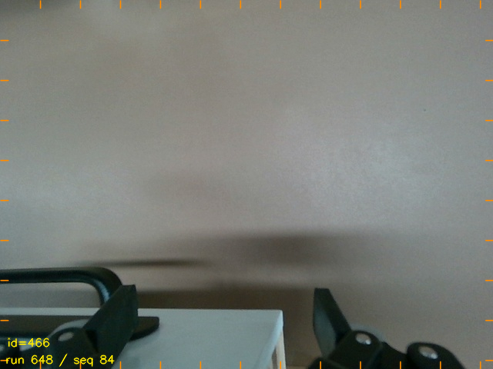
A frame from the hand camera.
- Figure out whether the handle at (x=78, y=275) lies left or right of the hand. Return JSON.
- {"estimate": "left"}
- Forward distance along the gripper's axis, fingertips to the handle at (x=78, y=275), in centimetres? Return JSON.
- {"estimate_cm": 7.5}
